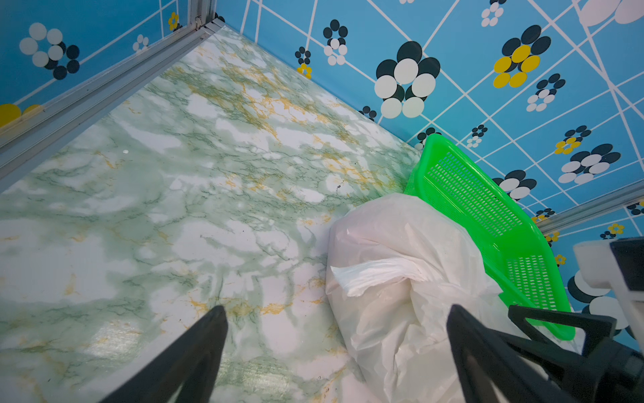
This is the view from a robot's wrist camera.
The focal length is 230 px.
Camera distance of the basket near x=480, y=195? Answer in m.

0.545 metres.

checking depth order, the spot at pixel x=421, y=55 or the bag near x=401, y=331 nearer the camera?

The bag near x=401, y=331.

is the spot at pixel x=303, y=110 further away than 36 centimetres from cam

Yes.

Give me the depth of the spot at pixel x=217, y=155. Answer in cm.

31.8 centimetres.

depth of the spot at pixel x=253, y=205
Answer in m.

0.309 metres.

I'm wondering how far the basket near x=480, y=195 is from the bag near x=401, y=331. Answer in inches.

17.2 inches.

